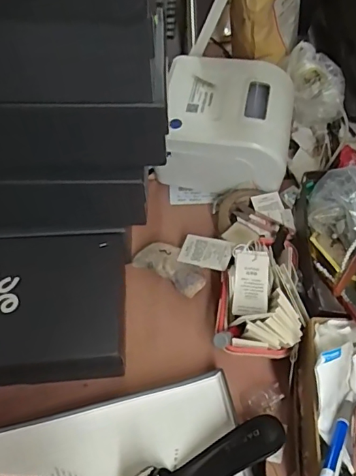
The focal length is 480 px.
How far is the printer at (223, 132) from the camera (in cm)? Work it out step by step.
Edges: (167, 120), (292, 120)
True size ≈ 19.0 cm
Apparent size = 292 - 167 = 125 px
Distance from the camera = focal length × true size / apparent size = 480 × 19.0 / 125 = 73.0 cm
